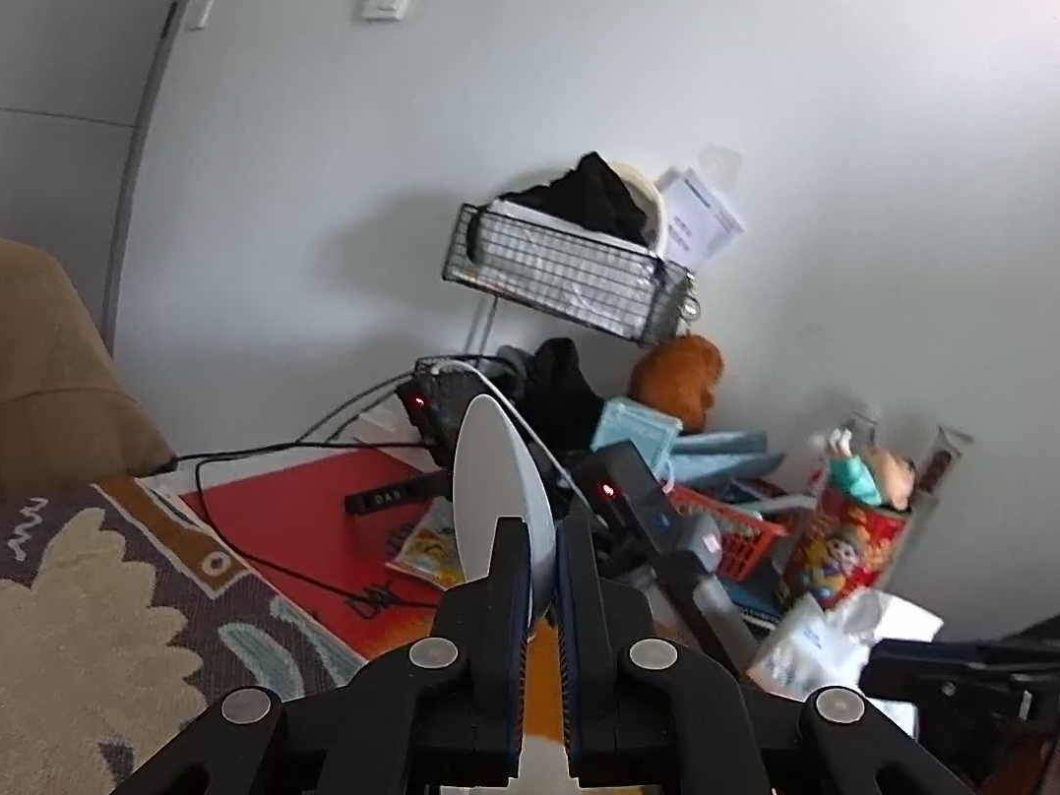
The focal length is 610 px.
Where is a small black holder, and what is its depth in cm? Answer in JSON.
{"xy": [570, 273], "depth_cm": 60.1}
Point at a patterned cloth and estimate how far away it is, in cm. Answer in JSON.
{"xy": [89, 658], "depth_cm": 23.8}
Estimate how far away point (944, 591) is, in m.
0.564
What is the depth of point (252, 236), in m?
1.033
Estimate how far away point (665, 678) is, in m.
0.074
